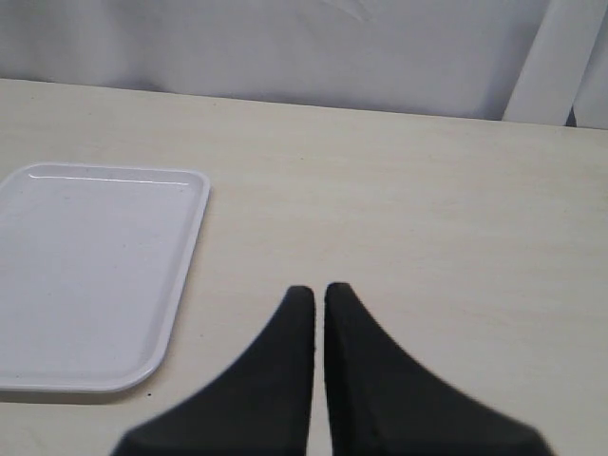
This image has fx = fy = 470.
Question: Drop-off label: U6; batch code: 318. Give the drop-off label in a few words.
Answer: Label U6

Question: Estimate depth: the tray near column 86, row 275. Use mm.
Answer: 381 millimetres

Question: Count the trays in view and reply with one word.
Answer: One

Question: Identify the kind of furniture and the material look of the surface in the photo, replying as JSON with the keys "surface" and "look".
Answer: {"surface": "table", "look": "pale wood"}

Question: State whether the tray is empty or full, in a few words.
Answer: It is empty.

